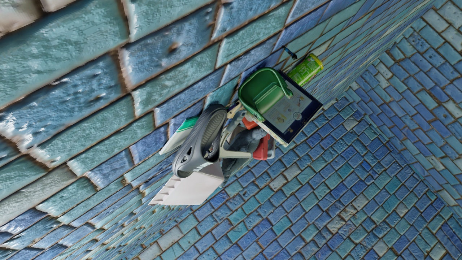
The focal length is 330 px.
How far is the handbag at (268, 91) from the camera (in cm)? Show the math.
Edge pixels: (245, 108), (282, 76)
Actual size ≈ 13.3 cm
Apparent size = √((282 - 245)² + (108 - 76)²) = 49 px
Distance = focal length · actual size / apparent size = 330 · 13.3 / 49 = 89.6 cm
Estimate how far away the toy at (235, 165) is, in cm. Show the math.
Edge pixels: (262, 128), (220, 187)
Actual size ≈ 26.6 cm
Apparent size = √((262 - 220)² + (187 - 128)²) = 72 px
Distance = focal length · actual size / apparent size = 330 · 26.6 / 72 = 121.9 cm
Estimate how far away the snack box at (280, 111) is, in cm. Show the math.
Edge pixels: (248, 77), (304, 126)
Actual size ≈ 23.2 cm
Apparent size = √((304 - 248)² + (126 - 77)²) = 74 px
Distance = focal length · actual size / apparent size = 330 · 23.2 / 74 = 103.5 cm
